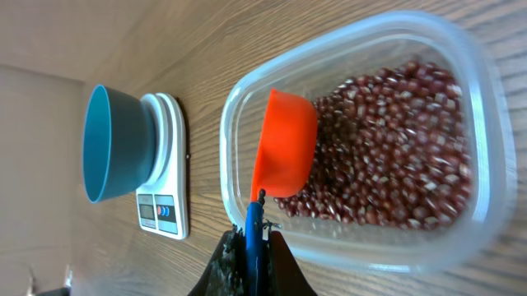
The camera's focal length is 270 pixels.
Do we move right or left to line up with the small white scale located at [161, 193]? The small white scale? left.
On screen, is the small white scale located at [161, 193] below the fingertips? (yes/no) No.
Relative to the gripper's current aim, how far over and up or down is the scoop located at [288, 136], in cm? You'd go 1.4cm to the right and 1.6cm up.
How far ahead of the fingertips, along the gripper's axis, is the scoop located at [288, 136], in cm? Around 6.3cm forward.
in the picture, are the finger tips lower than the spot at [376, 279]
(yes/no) No.
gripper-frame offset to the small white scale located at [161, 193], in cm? Move the gripper 15.0cm to the left, 15.6cm down and 25.9cm forward.
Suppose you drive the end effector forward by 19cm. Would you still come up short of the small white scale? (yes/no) Yes.
